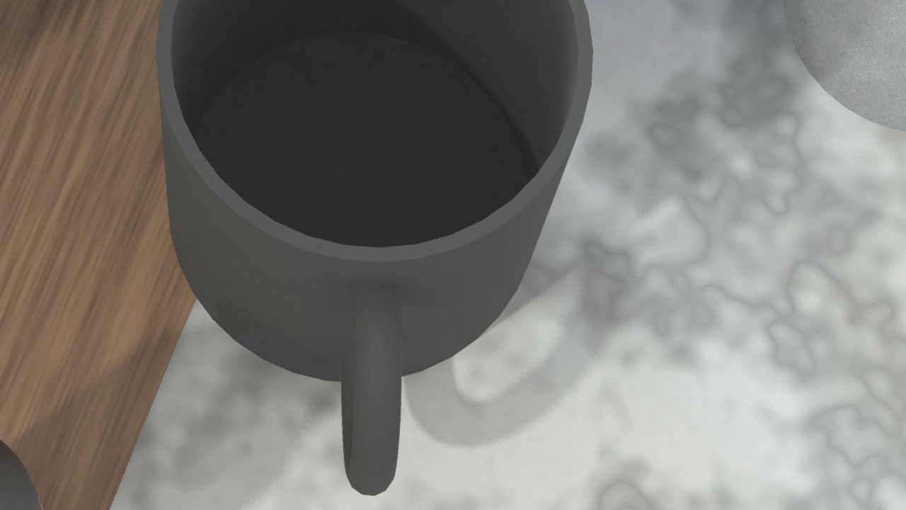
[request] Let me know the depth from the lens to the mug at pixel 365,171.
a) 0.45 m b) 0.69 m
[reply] b
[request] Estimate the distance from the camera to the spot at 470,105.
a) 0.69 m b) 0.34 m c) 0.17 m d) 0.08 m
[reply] a
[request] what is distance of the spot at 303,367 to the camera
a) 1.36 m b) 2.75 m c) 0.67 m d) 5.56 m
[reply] c
